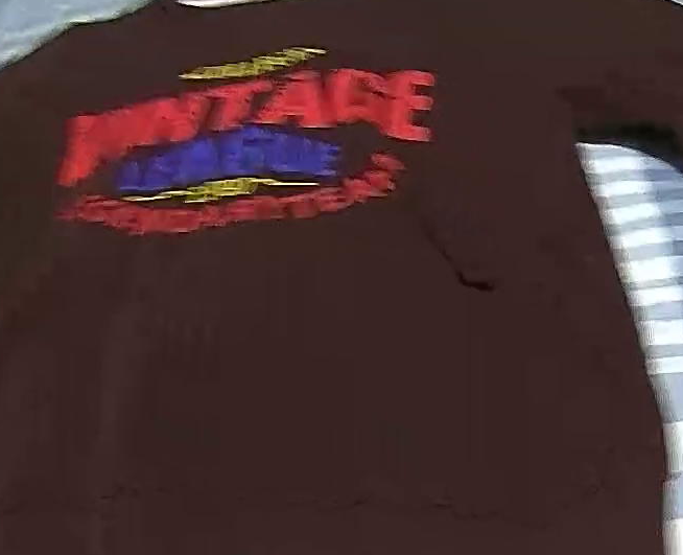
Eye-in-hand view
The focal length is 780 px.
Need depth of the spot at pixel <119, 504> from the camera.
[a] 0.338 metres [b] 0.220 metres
[a] 0.338 metres
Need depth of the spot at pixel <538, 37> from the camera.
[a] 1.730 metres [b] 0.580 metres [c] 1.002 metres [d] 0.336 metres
[b] 0.580 metres
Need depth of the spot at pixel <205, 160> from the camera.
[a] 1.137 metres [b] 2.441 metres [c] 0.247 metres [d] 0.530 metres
[d] 0.530 metres
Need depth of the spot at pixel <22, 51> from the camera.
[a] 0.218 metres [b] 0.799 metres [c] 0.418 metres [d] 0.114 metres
[b] 0.799 metres
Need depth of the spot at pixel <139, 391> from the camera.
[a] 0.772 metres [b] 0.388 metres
[b] 0.388 metres
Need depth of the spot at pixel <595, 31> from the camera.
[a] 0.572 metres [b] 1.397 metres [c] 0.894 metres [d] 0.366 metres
[a] 0.572 metres
